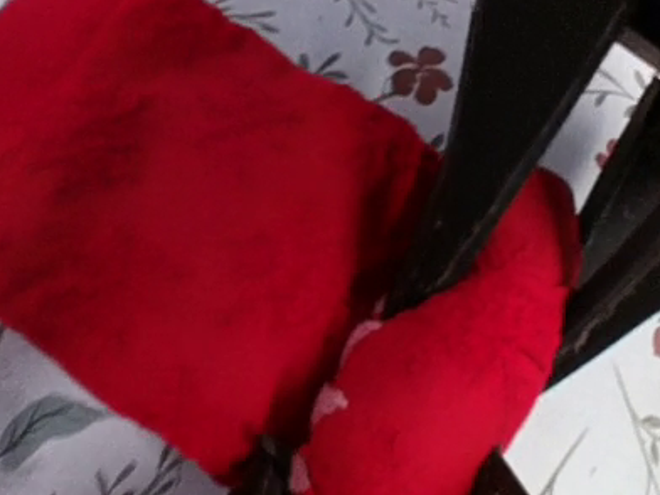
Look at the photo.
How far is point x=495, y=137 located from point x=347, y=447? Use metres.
About 0.049 m

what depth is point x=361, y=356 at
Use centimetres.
About 8.9 cm

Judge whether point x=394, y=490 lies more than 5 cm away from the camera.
Yes

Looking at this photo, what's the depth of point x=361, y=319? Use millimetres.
About 109 mm

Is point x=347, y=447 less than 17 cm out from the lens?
Yes

